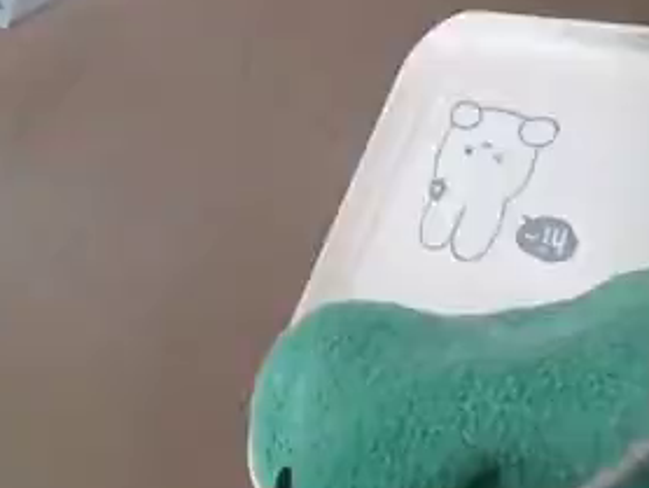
**Say how far the point at [260, 468] is from the point at [157, 22]. Answer in inches.**
Around 21.3 inches.

**Say how far the point at [3, 15] is from the point at [143, 454]. Answer in inches.**
Around 22.5 inches.

**Say how far the point at [454, 372] is from the point at [493, 206]. Answer in inches.**
Around 8.4 inches.

**From the camera, how far is the point at [260, 468]? Answer in inches.**
Around 5.8 inches.

